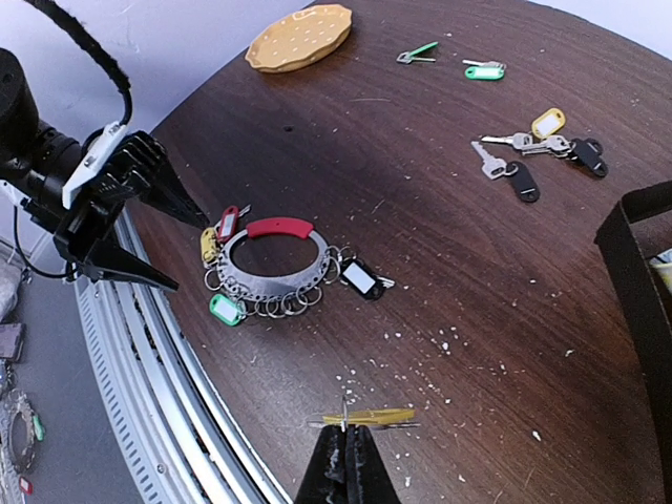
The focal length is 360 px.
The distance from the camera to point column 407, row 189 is 346mm.
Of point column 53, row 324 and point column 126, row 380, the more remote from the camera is point column 53, row 324.
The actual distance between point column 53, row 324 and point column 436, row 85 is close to 686mm.
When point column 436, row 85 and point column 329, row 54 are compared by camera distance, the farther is point column 329, row 54.
